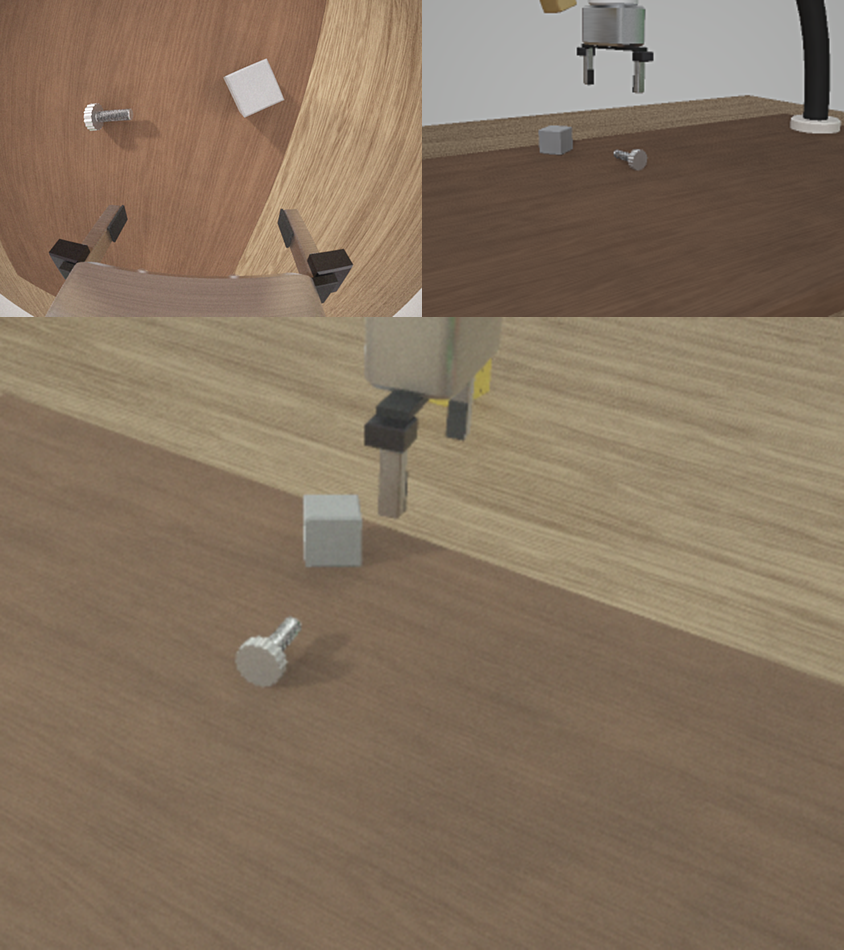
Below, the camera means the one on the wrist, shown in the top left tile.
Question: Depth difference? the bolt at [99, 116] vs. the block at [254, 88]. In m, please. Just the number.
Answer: 0.027

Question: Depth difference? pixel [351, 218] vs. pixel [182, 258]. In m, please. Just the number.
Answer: 0.910

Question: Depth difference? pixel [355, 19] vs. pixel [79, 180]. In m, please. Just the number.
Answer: 0.520

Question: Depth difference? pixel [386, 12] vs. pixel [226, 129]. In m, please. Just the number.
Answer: 0.496

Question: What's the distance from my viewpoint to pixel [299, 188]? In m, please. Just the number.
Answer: 1.105

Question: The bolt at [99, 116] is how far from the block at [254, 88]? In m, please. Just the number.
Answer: 0.150

